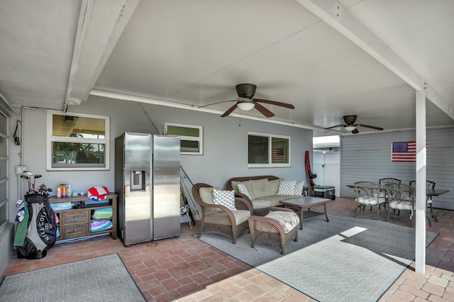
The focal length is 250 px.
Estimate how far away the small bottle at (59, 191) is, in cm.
401.6
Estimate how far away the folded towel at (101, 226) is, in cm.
421.3
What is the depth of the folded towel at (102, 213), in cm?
422.7
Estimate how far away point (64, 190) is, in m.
4.08
